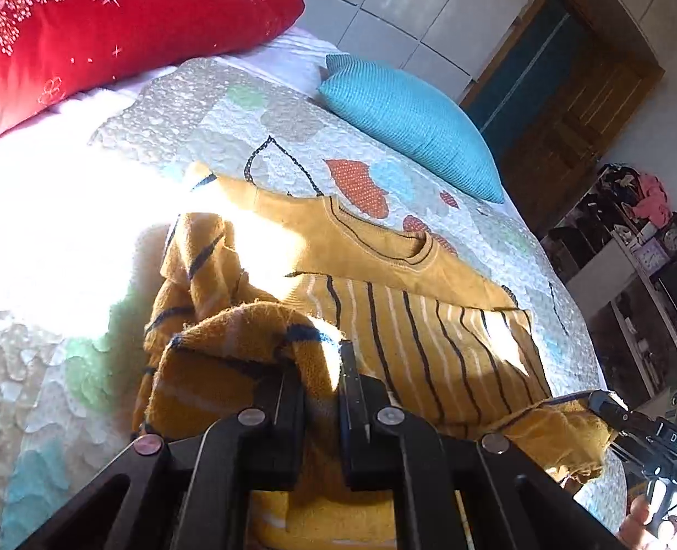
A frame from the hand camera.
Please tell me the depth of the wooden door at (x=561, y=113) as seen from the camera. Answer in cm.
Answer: ~232 centimetres
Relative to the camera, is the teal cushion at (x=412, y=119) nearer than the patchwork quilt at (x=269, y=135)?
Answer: no
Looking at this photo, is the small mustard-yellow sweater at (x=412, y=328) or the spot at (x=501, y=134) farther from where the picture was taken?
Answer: the spot at (x=501, y=134)
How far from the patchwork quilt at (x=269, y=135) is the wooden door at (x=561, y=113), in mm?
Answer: ~3128 millimetres
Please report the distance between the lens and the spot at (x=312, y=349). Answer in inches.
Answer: ~4 inches
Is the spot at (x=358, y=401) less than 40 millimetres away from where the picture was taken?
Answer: no
